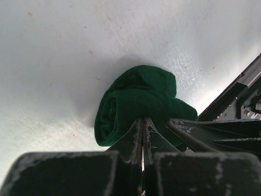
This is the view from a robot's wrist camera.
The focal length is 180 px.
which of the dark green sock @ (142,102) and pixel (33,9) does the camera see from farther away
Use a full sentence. Given the dark green sock @ (142,102) and pixel (33,9), the farther one from the lens is the dark green sock @ (142,102).
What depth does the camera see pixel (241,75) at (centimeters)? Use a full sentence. The depth of pixel (241,75) is 28.1 cm.
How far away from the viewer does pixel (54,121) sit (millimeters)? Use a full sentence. The camera is separated from pixel (54,121) by 137 mm.
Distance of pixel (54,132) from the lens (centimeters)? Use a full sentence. The camera is separated from pixel (54,132) by 14.1 cm.
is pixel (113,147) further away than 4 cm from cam Yep
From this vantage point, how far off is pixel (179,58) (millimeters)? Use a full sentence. Pixel (179,58) lies at roughly 176 mm from the camera.
